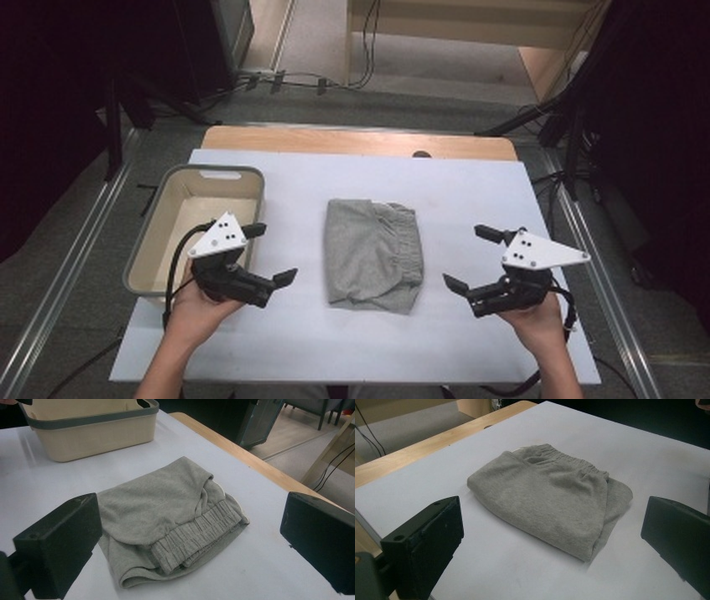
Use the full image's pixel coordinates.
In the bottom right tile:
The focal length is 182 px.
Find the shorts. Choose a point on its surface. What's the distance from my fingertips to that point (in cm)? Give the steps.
Where the fingertips would meet: at (548, 502), depth ≈ 11.2 cm
Shorts: at (552, 495), depth ≈ 29.5 cm
Forward = object depth - fingertip depth = 29.5 - 11.2 = 18.3 cm
Right of the fingertips ≈ 2.2 cm
Down from the fingertips ≈ -0.8 cm
Distance = √(forward² + right² + down²) = √(18.3² + 2.2² + (-0.8)²) = 18.4 cm
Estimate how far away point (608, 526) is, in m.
0.278
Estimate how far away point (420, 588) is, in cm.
6.1
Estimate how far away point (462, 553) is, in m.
0.240
